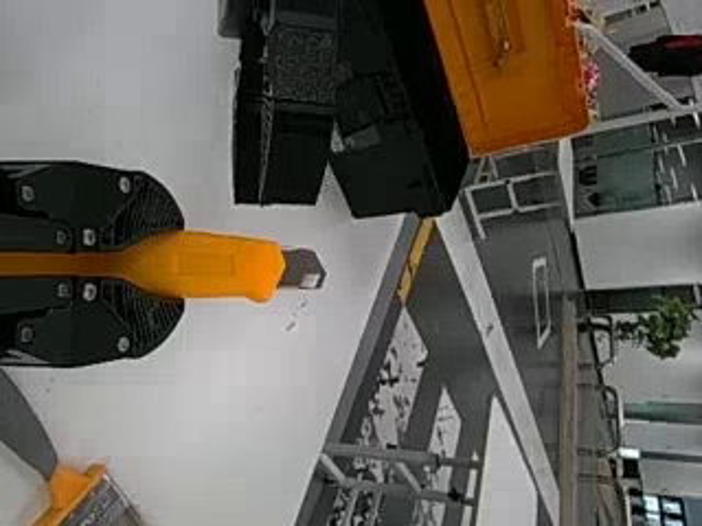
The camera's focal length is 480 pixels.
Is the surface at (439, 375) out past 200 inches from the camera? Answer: No.
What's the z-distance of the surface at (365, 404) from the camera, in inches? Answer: I'd say 85.8 inches.
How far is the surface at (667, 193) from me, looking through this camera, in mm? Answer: The depth is 7916 millimeters.
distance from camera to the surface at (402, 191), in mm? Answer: 654 millimeters or so.
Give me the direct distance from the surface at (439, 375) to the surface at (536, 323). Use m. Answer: Close to 3.268 meters.
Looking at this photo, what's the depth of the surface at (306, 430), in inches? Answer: Roughly 22.2 inches.
